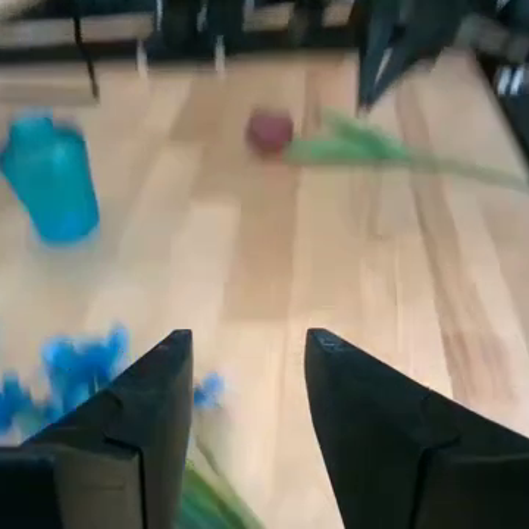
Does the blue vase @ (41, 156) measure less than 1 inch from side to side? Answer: no
